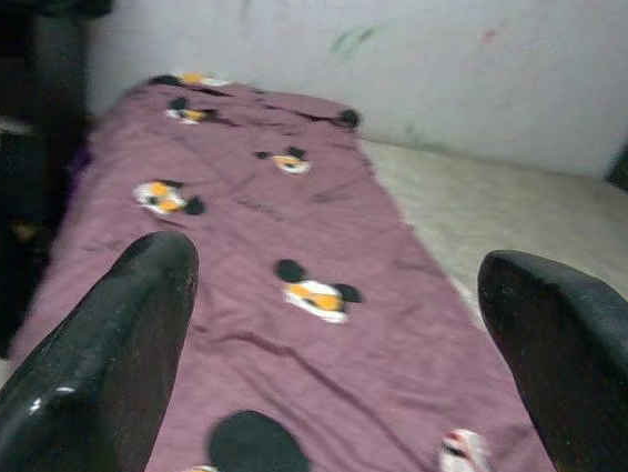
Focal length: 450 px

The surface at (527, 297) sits 84 millimeters from the camera.
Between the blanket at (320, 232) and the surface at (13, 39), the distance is 673 millimeters.
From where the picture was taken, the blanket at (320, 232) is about 838 millimeters away.
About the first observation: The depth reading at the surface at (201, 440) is 450 millimeters.
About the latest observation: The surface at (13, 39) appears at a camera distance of 833 millimeters.
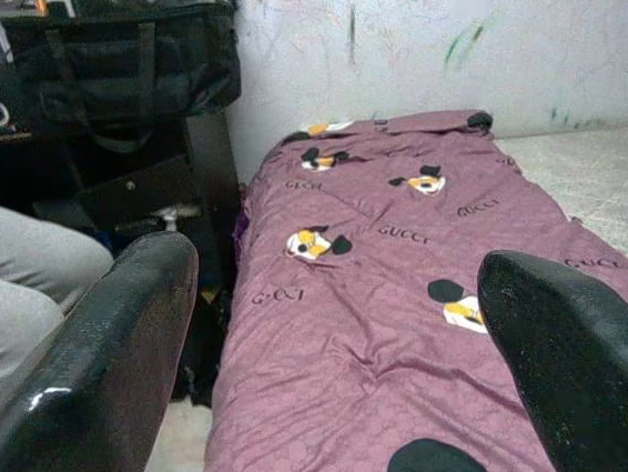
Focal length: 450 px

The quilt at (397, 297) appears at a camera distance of 694 millimeters.
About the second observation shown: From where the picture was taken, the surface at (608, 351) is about 62 millimeters away.
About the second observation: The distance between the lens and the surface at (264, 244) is 889 millimeters.
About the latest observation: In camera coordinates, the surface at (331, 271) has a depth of 787 millimeters.
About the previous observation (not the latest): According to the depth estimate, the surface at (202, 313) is 592 millimeters from the camera.
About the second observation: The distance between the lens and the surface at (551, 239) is 782 millimeters.
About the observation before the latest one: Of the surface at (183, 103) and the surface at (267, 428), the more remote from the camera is the surface at (183, 103).
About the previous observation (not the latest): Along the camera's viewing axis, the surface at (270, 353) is 561 millimeters out.
